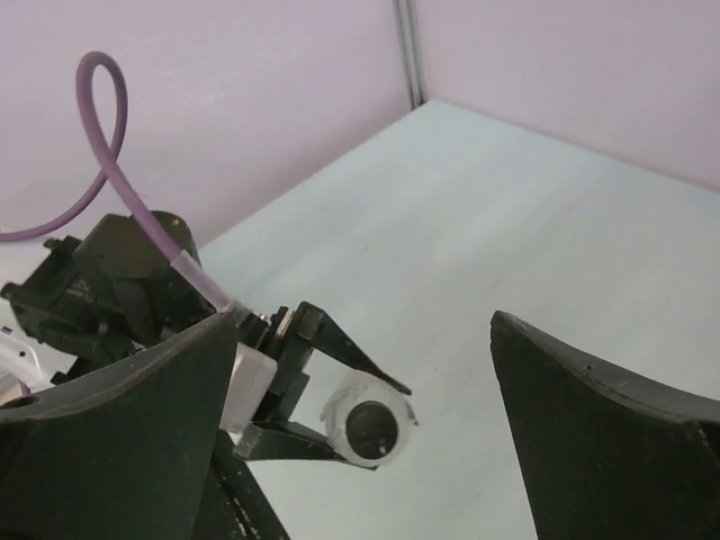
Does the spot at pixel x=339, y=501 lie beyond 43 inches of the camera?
No.
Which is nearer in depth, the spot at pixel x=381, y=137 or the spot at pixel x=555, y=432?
The spot at pixel x=555, y=432 is closer.
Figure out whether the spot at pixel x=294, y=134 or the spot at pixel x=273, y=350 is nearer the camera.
Going with the spot at pixel x=273, y=350.
